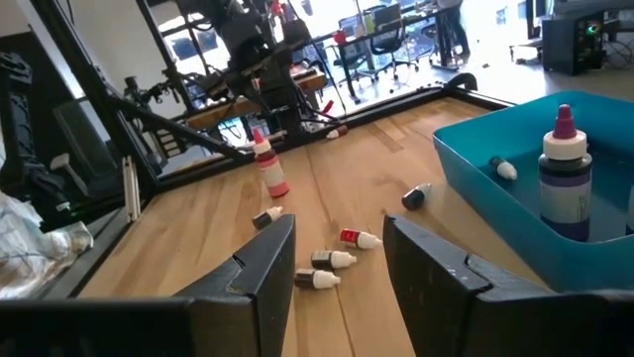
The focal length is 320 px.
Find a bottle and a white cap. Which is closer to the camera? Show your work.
Bottle: pixel (567, 159), depth ≈ 24.6 cm
White cap: pixel (324, 279), depth ≈ 31.7 cm
Depths: 24.6 < 31.7
Closer to the camera: bottle
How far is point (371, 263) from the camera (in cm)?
33.7
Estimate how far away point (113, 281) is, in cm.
46.5
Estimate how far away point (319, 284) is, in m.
0.317
